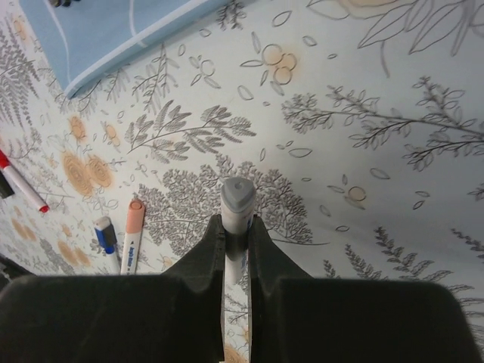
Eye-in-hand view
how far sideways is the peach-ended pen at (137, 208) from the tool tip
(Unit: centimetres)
8.1 to the left
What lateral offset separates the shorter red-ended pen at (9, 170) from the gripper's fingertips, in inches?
10.9 to the left
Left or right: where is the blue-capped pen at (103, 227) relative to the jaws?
left
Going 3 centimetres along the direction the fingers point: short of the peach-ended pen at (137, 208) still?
yes
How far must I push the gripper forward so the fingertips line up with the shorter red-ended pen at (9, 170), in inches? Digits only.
6.1
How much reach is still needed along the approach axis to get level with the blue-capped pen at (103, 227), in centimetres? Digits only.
6.4
